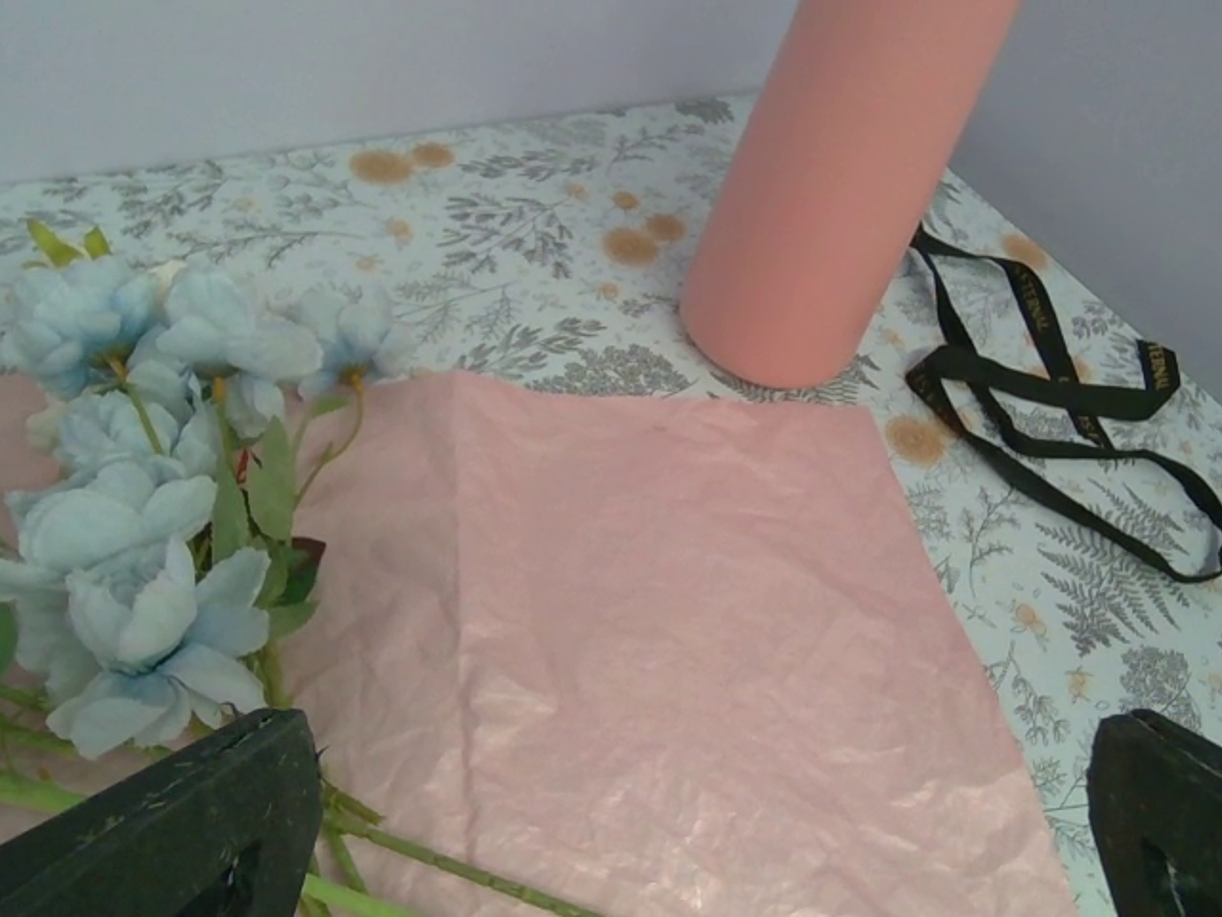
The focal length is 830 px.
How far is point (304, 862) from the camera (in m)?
0.09
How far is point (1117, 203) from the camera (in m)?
0.75
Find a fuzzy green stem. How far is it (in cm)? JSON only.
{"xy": [426, 858], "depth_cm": 31.2}
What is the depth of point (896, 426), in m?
0.54
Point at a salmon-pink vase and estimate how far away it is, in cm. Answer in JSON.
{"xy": [881, 67], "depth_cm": 37.7}
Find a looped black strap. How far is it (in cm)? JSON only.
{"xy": [1112, 402], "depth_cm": 61.0}
